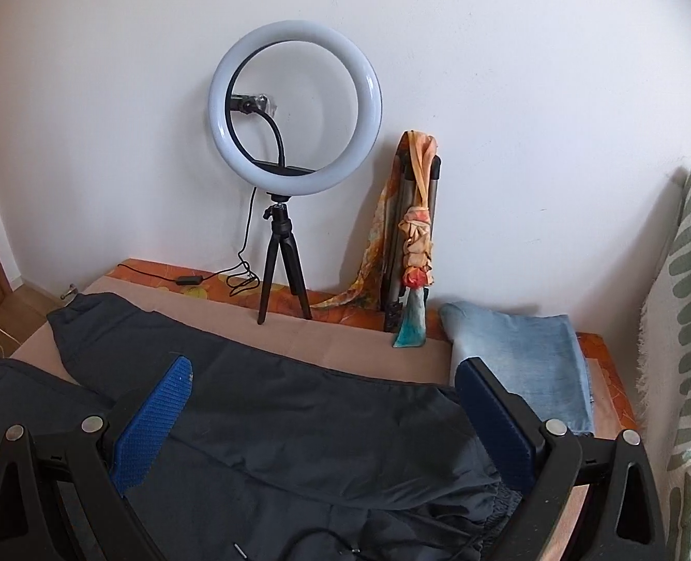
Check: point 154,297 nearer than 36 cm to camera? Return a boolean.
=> False
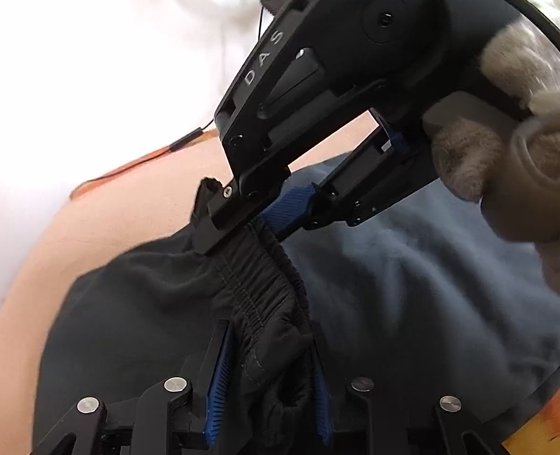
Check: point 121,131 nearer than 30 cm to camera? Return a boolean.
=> False
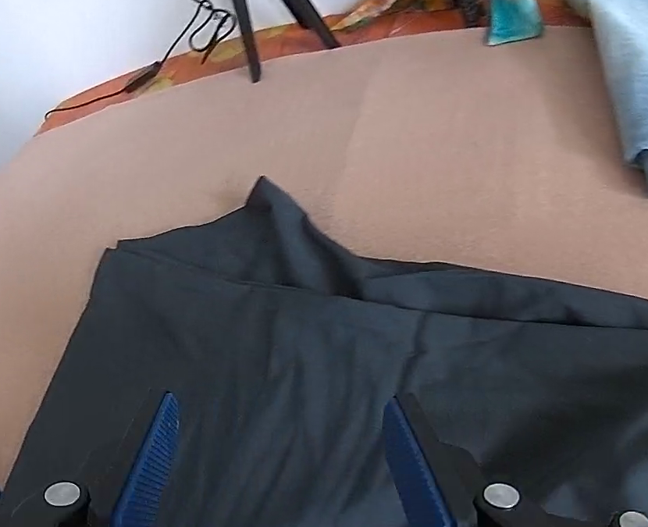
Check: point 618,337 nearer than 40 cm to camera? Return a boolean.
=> True
